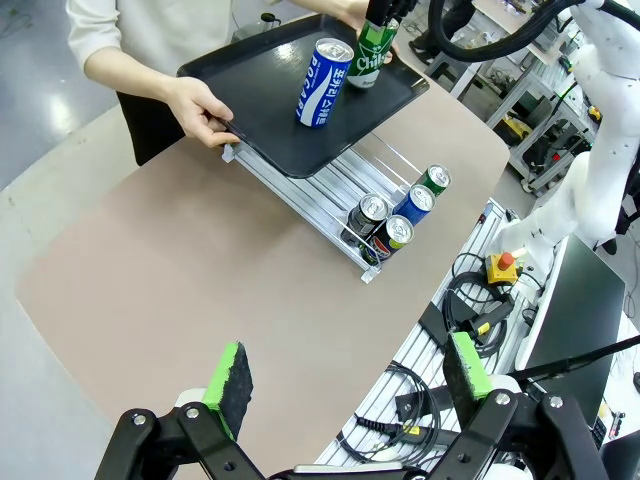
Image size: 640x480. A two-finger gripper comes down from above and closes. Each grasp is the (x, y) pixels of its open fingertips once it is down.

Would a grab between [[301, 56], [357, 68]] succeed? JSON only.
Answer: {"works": true}

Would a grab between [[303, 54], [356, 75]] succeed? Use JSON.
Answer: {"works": true}

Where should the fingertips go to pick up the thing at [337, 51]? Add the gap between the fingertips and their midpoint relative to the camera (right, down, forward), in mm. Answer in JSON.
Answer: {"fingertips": [[304, 60], [352, 76]], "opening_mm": 73, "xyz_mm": [14, -251, 477]}

